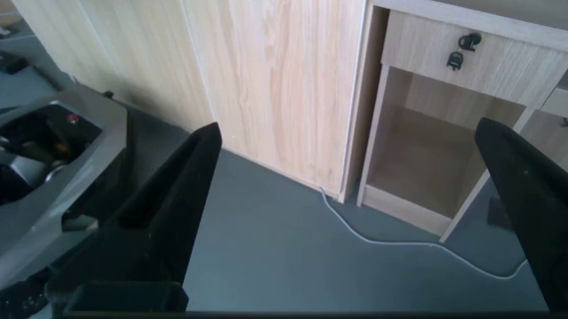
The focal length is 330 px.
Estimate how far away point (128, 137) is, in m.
0.892
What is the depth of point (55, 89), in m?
1.232
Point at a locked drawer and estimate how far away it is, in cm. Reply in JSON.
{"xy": [512, 70], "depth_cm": 52.4}
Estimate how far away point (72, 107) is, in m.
0.928
